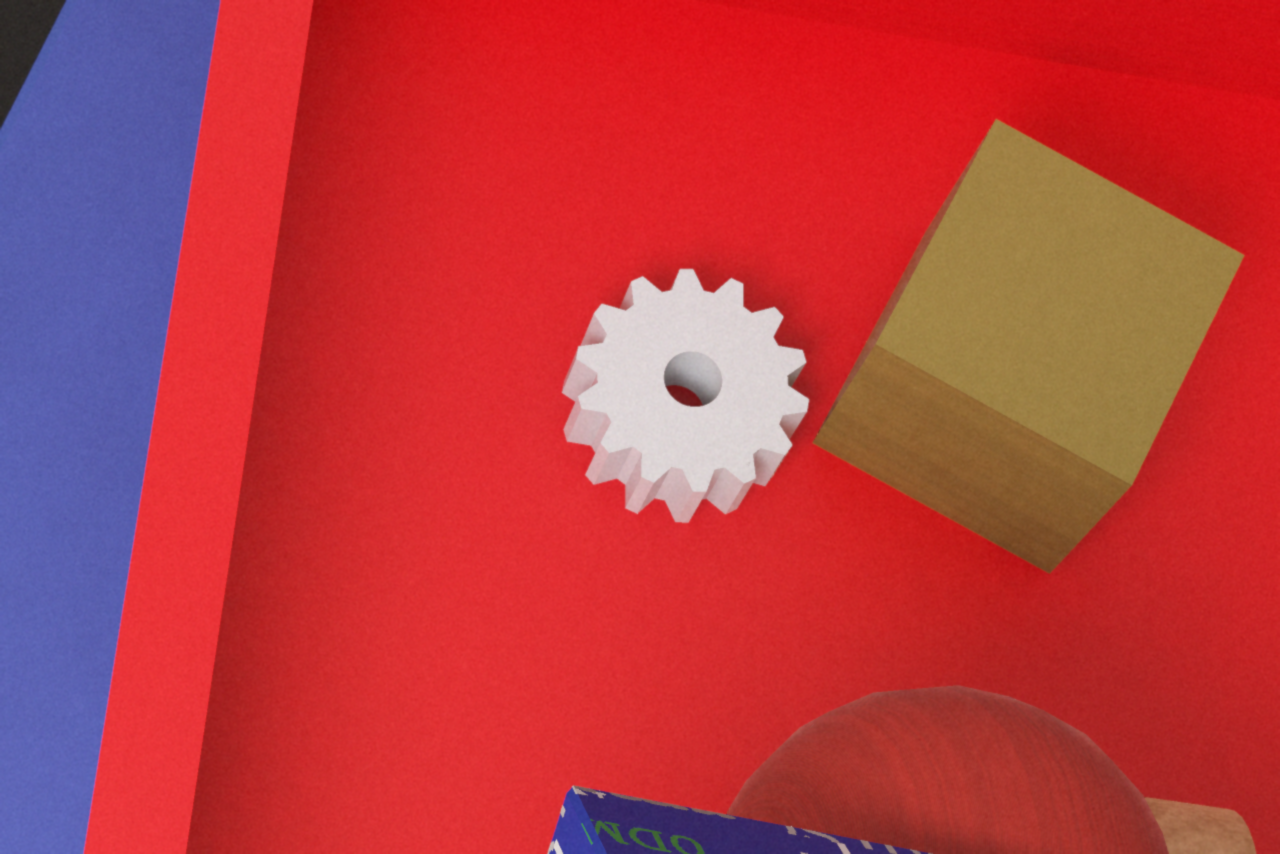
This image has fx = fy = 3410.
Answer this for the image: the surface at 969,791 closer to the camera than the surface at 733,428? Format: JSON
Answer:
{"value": true}
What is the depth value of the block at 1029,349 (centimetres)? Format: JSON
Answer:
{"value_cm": 52.1}
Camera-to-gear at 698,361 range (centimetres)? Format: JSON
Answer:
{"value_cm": 54.6}
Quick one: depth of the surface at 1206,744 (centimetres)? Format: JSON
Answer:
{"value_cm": 55.1}
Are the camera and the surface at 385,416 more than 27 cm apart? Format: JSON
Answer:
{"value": true}
